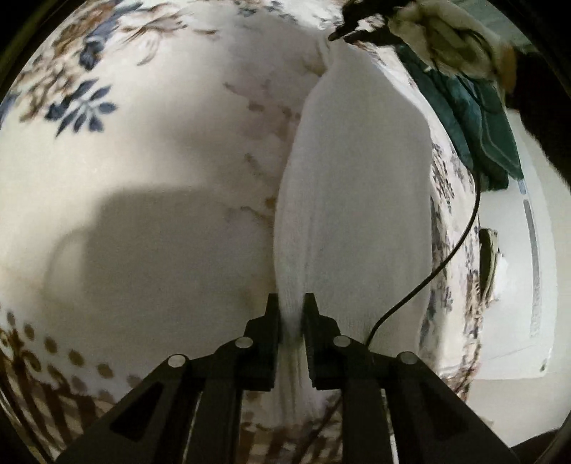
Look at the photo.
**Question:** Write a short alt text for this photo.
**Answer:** Black gripper over pale cloth on floral fabric

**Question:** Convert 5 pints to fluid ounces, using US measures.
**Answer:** Five US pints equal 80 US fluid ounces.

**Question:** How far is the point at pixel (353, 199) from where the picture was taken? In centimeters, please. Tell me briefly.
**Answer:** That's 17.5 cm.

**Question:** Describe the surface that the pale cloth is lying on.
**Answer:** The pale cloth is lying on a light fabric cover with a floral pattern.

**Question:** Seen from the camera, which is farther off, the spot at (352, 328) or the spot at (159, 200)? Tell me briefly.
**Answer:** The spot at (352, 328) is deeper.

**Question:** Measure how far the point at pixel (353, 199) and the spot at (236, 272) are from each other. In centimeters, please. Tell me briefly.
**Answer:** Just about 11.0 cm.

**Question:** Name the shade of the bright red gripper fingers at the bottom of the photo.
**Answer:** They are black, not red.

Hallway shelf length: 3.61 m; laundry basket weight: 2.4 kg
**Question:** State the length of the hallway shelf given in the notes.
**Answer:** The hallway shelf is 3.61 m long.

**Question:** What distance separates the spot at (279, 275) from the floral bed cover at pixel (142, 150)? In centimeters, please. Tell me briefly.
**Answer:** It's about 11.4 cm.

